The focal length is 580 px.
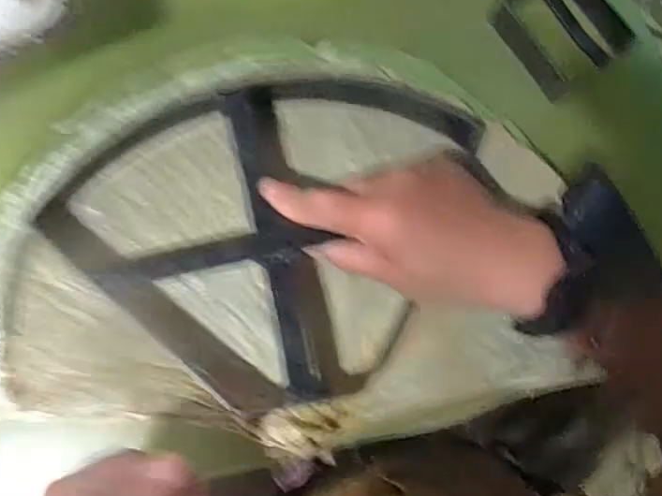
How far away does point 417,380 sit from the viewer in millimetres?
358

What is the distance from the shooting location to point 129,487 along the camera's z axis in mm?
246

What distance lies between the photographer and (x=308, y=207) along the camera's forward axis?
1.068 ft

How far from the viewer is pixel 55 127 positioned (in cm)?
38.6

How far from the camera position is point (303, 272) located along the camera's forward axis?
14.35 inches

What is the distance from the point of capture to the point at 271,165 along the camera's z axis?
38.3 centimetres

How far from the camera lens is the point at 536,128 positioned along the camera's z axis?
41.3 cm

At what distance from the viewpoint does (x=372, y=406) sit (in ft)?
1.16

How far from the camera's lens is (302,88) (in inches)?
15.76

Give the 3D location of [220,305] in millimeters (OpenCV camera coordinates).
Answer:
(-70, 37, 358)
